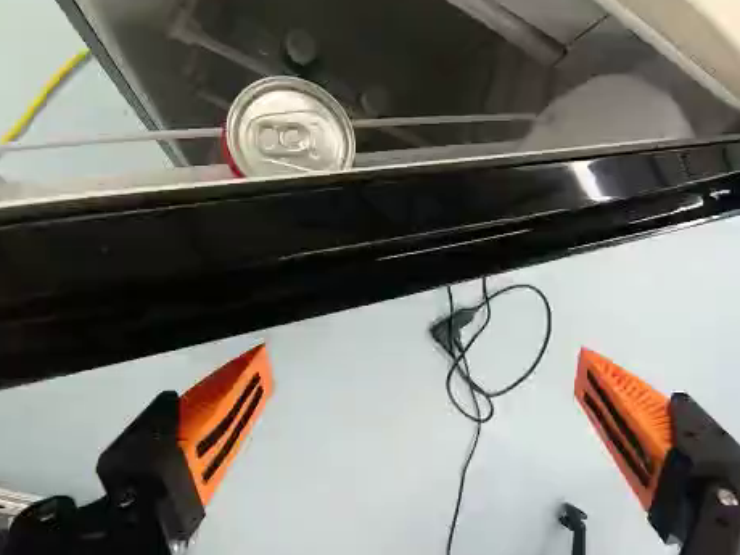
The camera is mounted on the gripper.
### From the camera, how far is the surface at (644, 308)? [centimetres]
118.9 cm.

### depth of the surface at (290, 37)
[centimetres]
52.0 cm.

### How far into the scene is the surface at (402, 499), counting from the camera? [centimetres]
95.6 cm.

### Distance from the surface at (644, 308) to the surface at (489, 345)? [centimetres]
62.2 cm.

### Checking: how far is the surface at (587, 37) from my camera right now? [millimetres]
278 mm.

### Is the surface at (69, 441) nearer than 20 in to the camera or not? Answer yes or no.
No.

